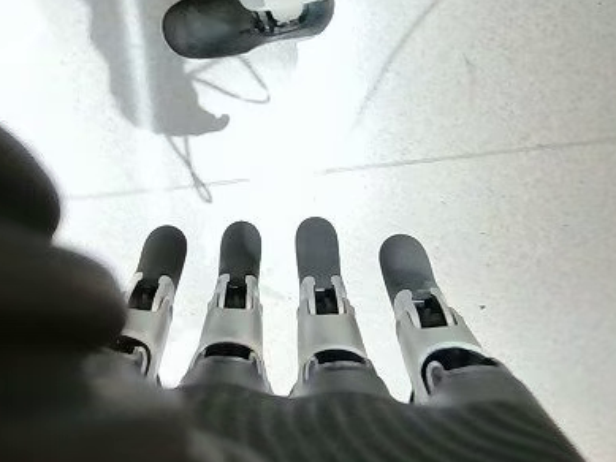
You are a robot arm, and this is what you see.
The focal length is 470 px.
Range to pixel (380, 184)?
58.2 cm
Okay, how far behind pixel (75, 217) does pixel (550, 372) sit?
19.5 cm
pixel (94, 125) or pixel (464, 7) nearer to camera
Pixel (94, 125)
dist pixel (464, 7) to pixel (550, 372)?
48.0 cm
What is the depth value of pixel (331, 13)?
51.9 cm
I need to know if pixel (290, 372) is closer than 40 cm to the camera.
No
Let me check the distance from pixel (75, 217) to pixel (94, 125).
10.3 cm
